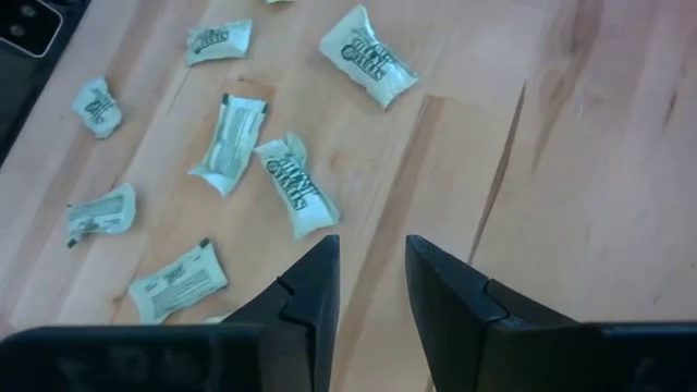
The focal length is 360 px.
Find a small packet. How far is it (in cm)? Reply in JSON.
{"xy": [313, 211], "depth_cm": 17.4}
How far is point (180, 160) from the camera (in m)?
0.22
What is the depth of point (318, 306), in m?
0.07
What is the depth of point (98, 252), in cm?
22.3
